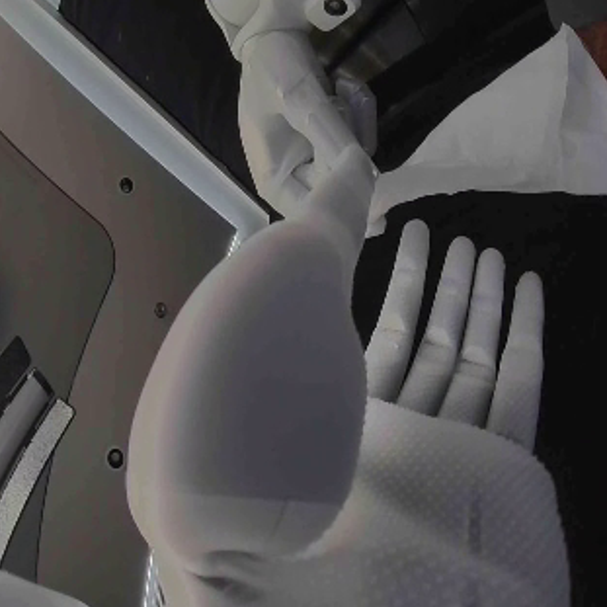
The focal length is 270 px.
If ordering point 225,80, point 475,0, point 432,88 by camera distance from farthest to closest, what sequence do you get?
point 225,80
point 432,88
point 475,0

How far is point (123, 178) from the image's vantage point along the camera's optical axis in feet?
3.954

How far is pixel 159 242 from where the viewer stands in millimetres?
1274

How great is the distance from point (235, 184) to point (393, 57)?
38.97 inches

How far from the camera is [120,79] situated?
116.5 centimetres

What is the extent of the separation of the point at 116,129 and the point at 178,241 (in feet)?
2.197

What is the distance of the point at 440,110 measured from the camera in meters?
0.723

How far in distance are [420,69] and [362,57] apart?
22.3 cm

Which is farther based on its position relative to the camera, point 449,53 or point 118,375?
point 118,375

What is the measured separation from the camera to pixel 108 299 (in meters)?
1.143

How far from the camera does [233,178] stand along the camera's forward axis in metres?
1.428

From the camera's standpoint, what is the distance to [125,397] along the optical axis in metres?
1.139

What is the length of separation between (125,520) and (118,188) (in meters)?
1.328

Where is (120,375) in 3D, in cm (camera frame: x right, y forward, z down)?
(-90.2, 113.6, 29.7)

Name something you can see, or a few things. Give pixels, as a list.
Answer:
- mask [529, 131]

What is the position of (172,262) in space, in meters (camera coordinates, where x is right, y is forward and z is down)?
(-0.685, 1.299, -0.160)

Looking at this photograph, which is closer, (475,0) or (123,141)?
(475,0)

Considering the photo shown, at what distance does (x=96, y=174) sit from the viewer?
1.134 m
